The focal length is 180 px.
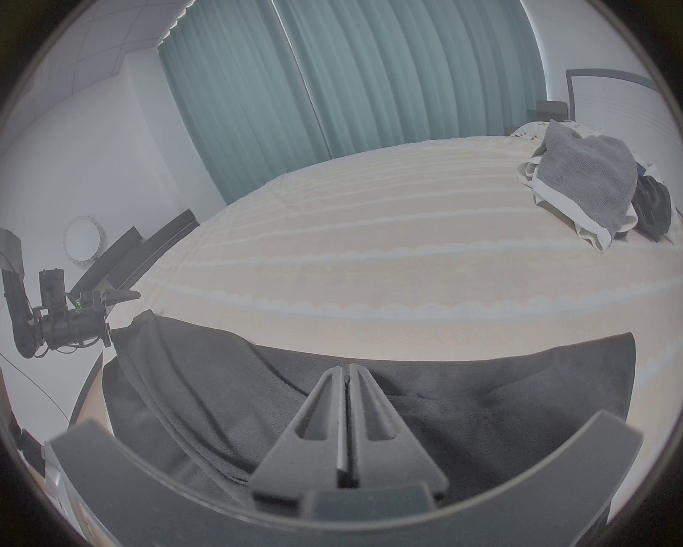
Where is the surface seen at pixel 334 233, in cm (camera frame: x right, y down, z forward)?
(-0.9, -5.8, 26.1)

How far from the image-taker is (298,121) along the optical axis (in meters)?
1.232

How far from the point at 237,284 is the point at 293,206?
274 mm

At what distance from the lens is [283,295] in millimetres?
192

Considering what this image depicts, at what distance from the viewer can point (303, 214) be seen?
372 millimetres

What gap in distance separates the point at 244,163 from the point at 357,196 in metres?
1.938

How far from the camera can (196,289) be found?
0.920 feet

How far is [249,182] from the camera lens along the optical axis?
1803mm

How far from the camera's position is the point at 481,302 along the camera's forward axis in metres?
0.116

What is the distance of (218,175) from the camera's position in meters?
1.822

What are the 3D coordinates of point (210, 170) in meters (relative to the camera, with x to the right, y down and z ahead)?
(-1.611, -1.276, 1.791)

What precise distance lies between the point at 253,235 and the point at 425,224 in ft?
1.127

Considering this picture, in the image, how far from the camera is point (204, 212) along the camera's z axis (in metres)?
1.883

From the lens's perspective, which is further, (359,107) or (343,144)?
(343,144)

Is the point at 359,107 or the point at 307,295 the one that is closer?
the point at 307,295

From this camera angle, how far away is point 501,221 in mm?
172

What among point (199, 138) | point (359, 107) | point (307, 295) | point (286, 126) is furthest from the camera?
point (199, 138)

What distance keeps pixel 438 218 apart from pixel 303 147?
5.312ft

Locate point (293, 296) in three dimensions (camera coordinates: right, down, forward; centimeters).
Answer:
(-4.9, 2.3, 18.6)

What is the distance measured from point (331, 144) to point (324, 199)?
1.260m

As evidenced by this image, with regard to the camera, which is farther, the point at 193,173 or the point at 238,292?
the point at 193,173

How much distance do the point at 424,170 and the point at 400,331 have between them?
16.67 inches

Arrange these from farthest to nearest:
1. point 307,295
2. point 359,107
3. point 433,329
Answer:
point 359,107 > point 307,295 > point 433,329
